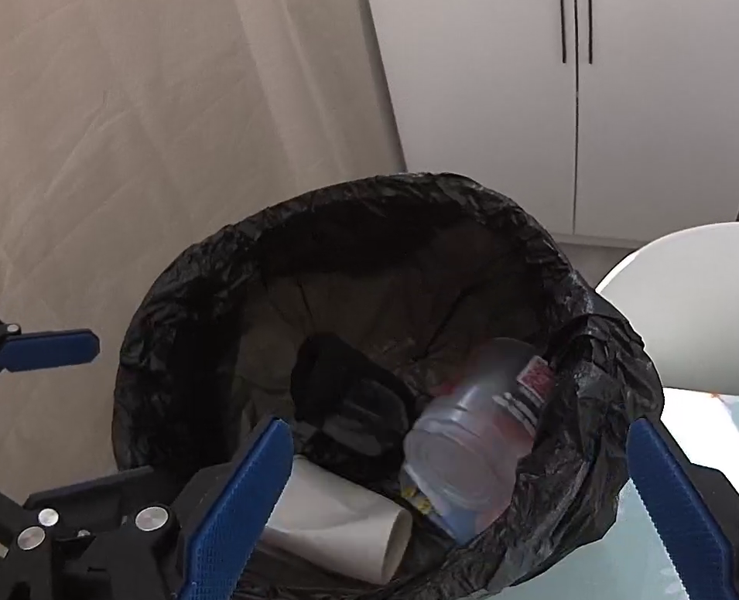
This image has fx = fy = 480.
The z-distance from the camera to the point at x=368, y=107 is 115.0 centimetres.
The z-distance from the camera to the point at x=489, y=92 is 109.8 centimetres.
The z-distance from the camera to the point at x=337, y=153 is 100.3 centimetres.
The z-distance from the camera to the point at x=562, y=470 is 13.3 centimetres.
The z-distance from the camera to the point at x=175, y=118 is 60.6 centimetres.
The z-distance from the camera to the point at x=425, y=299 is 33.6 centimetres.
